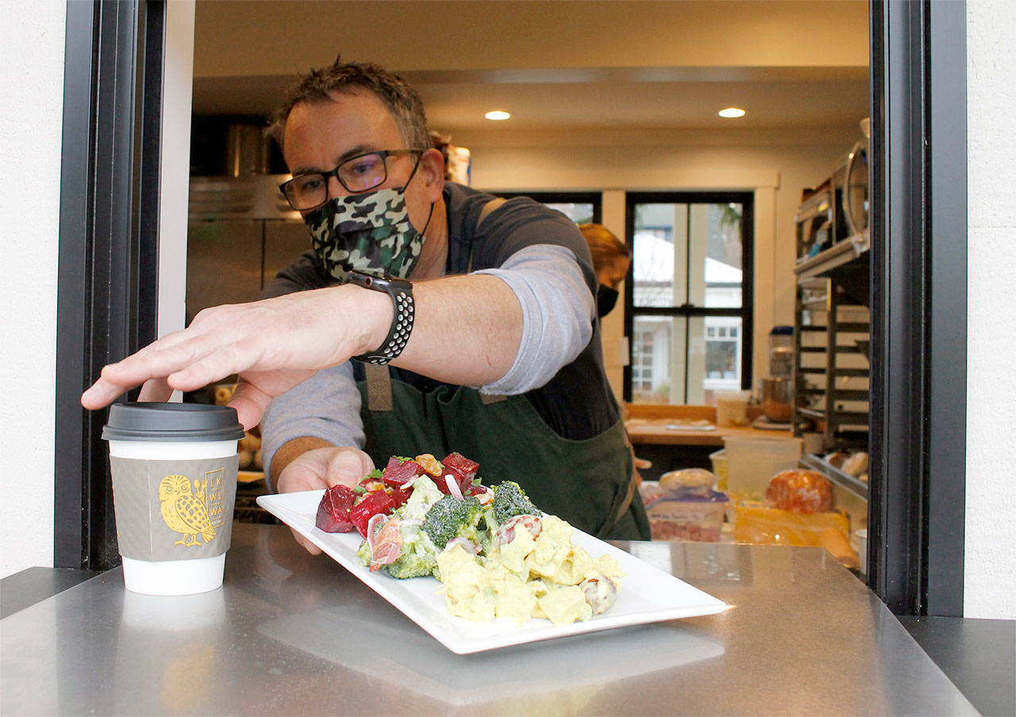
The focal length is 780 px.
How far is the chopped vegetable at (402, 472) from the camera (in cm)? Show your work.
Edge pixels: (382, 472), (423, 472)
Actual size ≈ 4.2 cm
Size in the image = 423 - 382 = 41 px
Depth = focal length × actual size / size in the image = 780 × 4.2 / 41 = 79.9 cm
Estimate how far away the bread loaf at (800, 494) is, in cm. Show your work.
Edge pixels: (765, 493), (834, 493)
Actual size ≈ 21.3 cm
Size in the image = 834 - 765 = 69 px
Depth = focal length × actual size / size in the image = 780 × 21.3 / 69 = 240.8 cm
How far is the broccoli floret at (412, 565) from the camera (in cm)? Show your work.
Edge pixels: (381, 570), (436, 560)
Actual size ≈ 4.9 cm
Size in the image = √((436 - 381)² + (570 - 560)²) = 56 px
Depth = focal length × actual size / size in the image = 780 × 4.9 / 56 = 68.3 cm
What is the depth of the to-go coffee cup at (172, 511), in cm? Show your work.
Edge pixels: (170, 402), (170, 595)
Actual size ≈ 17.4 cm
Size in the image = 595 - 402 = 193 px
Depth = focal length × actual size / size in the image = 780 × 17.4 / 193 = 70.3 cm
